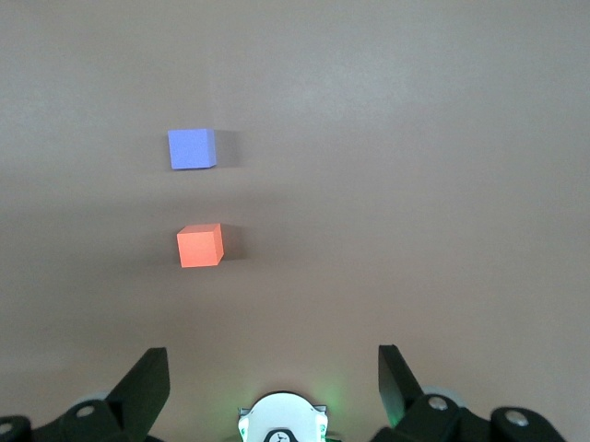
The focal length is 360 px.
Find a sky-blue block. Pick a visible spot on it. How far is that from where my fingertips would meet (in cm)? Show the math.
Where the fingertips would meet: at (273, 352), depth ≈ 16.4 cm
Sky-blue block: at (191, 145), depth ≈ 55.3 cm
Ahead = object depth - fingertip depth = 55.3 - 16.4 = 38.9 cm
Right of the fingertips ≈ -15.4 cm
Down from the fingertips ≈ -18.0 cm
Distance = √(ahead² + right² + down²) = √(38.9² + (-15.4)² + (-18.0)²) = 45.5 cm
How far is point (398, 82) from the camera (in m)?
0.590
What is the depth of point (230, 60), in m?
0.579
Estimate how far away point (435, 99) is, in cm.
59.7
